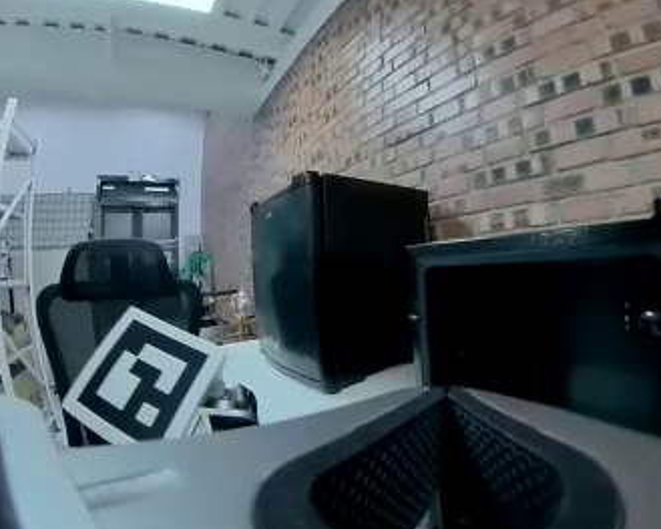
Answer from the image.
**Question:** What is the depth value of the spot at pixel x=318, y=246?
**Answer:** That's 24.9 inches.

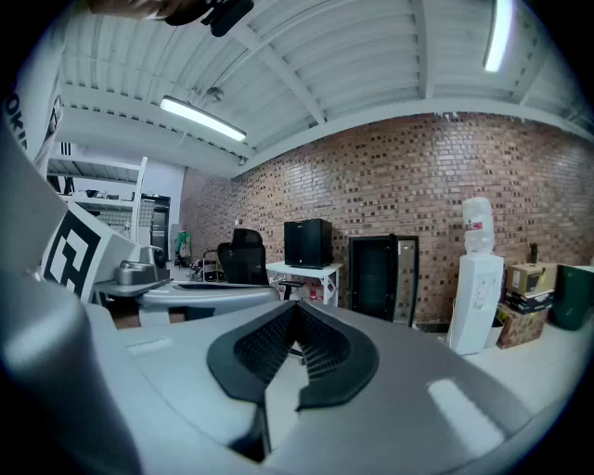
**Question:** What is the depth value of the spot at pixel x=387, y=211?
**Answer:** That's 49.5 inches.

